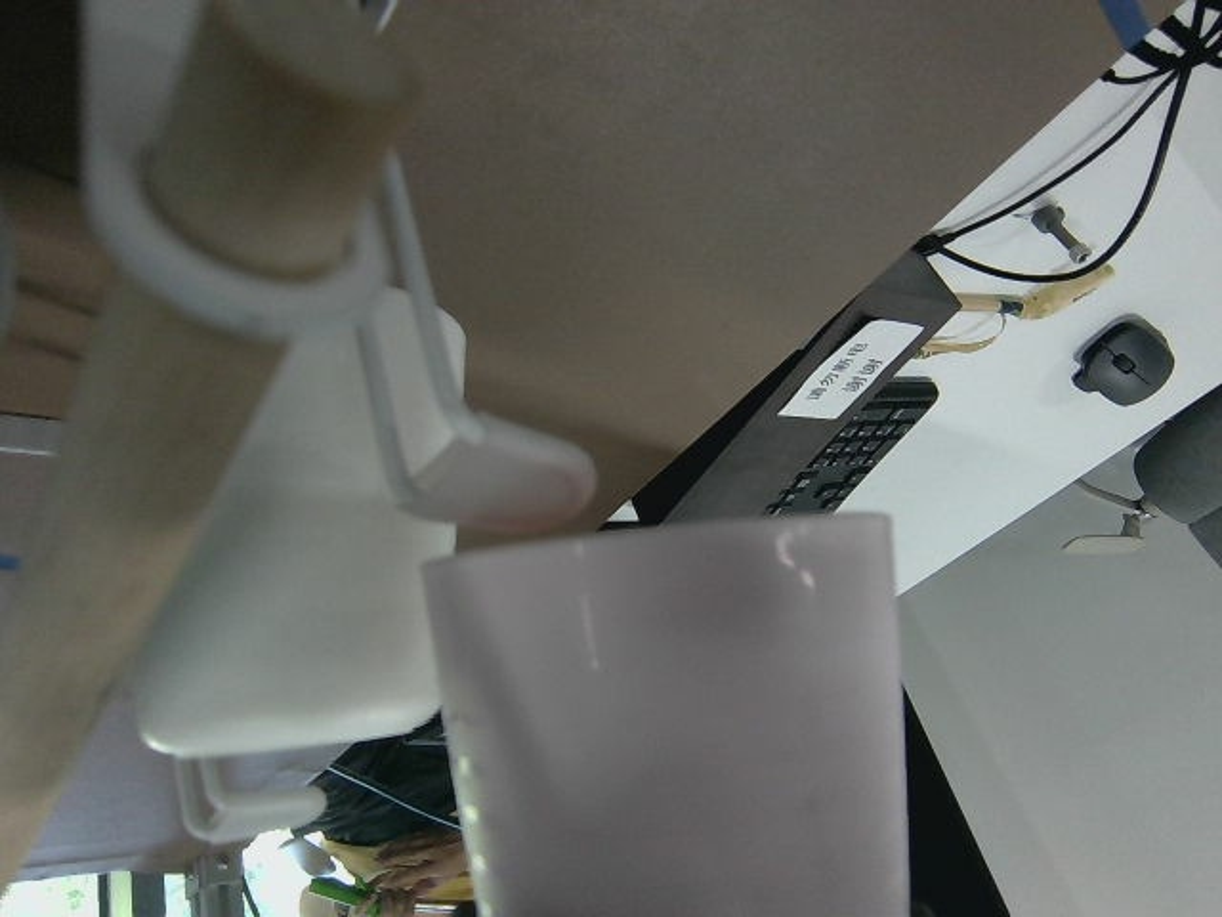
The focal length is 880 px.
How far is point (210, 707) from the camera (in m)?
0.161
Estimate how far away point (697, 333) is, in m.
0.369
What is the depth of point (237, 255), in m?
0.060
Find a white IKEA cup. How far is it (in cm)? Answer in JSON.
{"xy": [673, 698], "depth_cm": 10.7}
